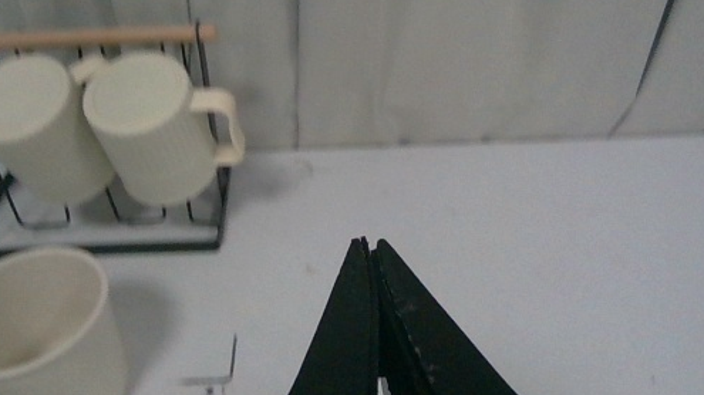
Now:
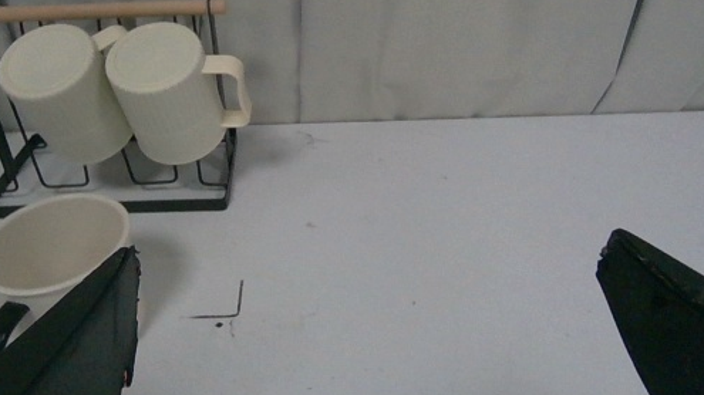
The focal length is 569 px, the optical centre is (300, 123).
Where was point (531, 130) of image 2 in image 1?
[545, 155]
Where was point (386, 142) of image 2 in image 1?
[390, 171]
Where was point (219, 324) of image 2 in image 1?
[210, 390]
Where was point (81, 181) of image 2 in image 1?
[62, 219]
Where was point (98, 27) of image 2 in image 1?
[79, 54]
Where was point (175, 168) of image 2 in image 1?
[163, 206]
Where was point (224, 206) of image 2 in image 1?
[216, 247]
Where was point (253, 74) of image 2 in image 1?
[248, 98]
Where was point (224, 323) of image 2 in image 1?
[215, 389]
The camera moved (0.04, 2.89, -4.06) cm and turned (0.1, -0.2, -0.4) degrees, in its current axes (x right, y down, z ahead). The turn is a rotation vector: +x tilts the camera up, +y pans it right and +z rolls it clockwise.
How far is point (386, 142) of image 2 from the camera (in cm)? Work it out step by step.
In image 1: (390, 171)
Lens distortion: small
Without the rotation = (390, 171) rotated by (-0.1, 0.2, 0.4) degrees = (392, 173)
Disparity in y = 173 - 142 = 31 px
Pixels from centre = 173 - 123 = 50 px
Depth = (focal length * move down - pixels from centre * move ahead) / disparity = (569 * 2.89 - 50 * (-4.06)) / 31 = (1644.41 - (-203)) / 31 = 1847.41 / 31 = 59.6 cm
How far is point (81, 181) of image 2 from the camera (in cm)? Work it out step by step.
In image 1: (62, 219)
Lens distortion: small
Without the rotation = (62, 219) rotated by (-0.1, 0.2, 0.4) degrees = (64, 218)
Disparity in y = 218 - 181 = 37 px
Pixels from centre = 218 - 123 = 95 px
Depth = (focal length * move down - pixels from centre * move ahead) / disparity = (569 * 2.89 - 95 * (-4.06)) / 37 = (1644.41 - (-385.7)) / 37 = 2030.11 / 37 = 54.9 cm
